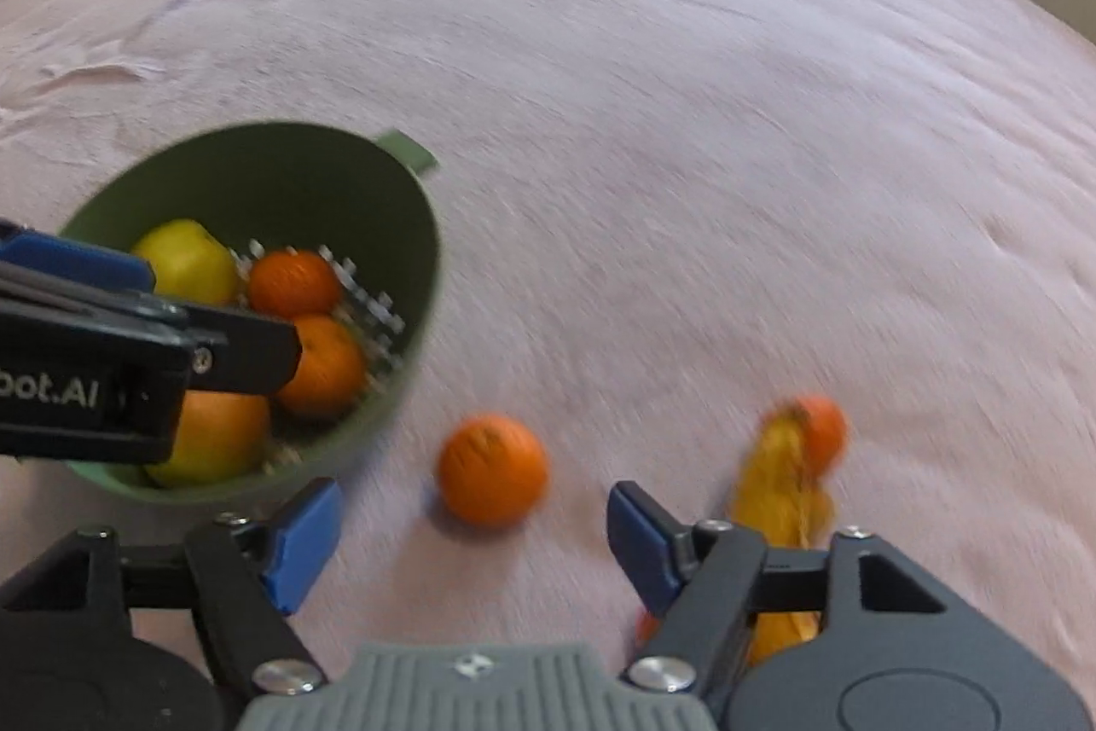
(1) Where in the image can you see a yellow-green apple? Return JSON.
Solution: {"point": [187, 261]}
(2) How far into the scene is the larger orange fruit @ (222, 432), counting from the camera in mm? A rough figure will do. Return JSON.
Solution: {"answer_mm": 242}
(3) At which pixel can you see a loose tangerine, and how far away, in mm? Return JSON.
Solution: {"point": [492, 469], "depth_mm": 249}
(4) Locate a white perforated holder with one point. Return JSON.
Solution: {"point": null}
